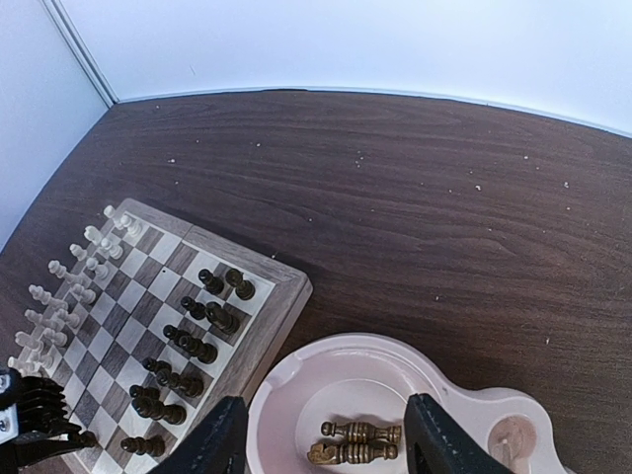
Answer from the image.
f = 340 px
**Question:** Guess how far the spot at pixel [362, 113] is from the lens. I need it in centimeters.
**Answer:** 43.4

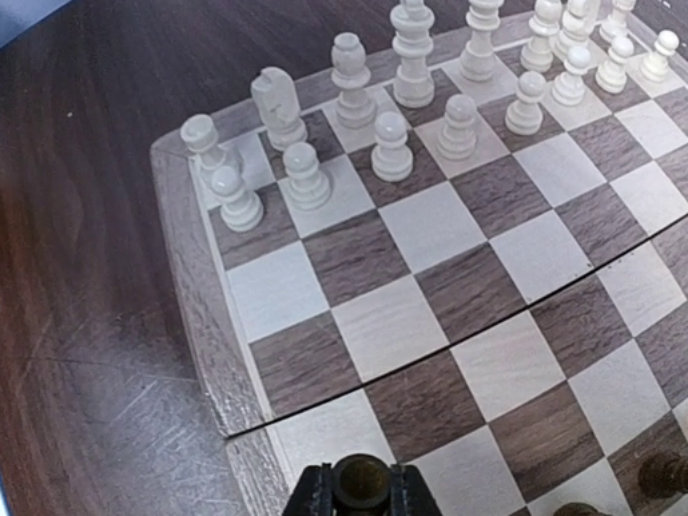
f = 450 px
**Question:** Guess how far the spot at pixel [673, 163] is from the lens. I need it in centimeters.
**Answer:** 16.2

